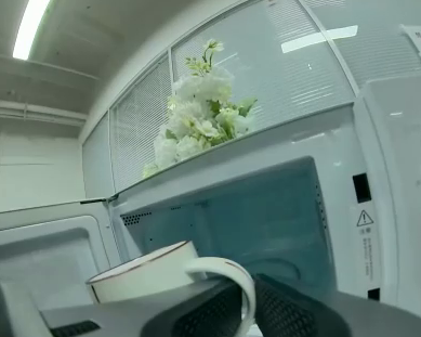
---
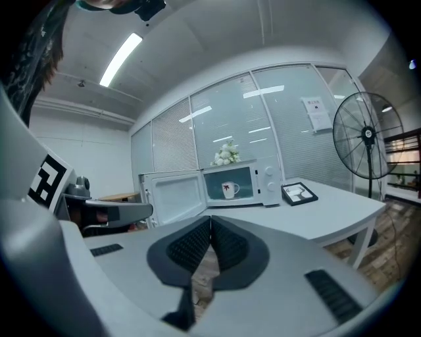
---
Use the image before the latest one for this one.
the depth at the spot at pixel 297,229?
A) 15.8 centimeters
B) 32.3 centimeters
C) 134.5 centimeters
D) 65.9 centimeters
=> B
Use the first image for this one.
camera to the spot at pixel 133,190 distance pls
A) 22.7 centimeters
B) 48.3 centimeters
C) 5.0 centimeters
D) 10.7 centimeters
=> A
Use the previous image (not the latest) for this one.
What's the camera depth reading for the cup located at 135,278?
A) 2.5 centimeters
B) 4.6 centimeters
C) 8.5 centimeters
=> C
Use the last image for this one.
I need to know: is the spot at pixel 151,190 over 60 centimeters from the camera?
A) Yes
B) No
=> B
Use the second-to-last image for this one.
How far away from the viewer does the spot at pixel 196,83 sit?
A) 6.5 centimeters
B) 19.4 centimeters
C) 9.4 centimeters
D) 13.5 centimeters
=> B
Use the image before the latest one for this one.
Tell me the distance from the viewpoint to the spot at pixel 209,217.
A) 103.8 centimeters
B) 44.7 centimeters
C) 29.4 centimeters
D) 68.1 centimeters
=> B
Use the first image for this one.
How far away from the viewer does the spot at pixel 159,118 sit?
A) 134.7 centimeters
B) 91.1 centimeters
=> A
